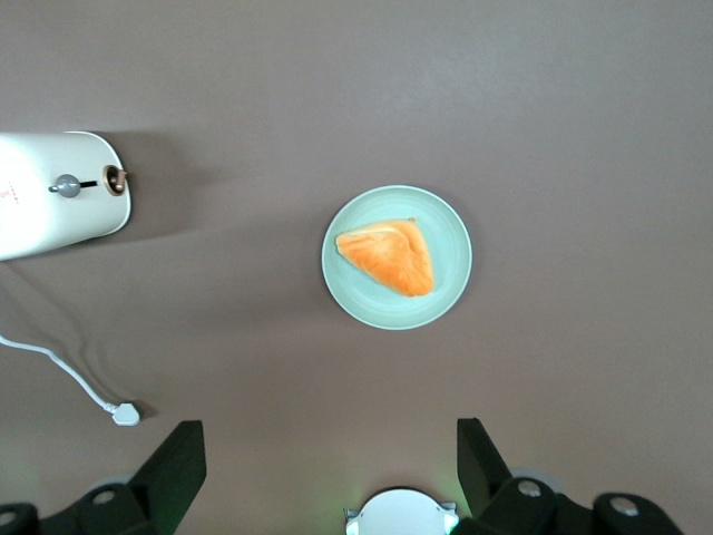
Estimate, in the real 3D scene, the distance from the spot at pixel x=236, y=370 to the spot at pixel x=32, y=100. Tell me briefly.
Roughly 46 centimeters in a straight line.
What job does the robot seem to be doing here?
Possibly handling bread near a toaster
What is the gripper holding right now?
Nothing
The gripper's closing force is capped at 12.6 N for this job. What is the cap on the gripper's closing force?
The closing force is capped at 12.6 N.
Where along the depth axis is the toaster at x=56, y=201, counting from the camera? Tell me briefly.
Roughly 44 centimeters.
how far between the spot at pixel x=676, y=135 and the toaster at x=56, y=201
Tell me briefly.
~73 centimeters
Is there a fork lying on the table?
No, there is no fork in view.
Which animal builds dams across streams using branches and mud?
The beaver
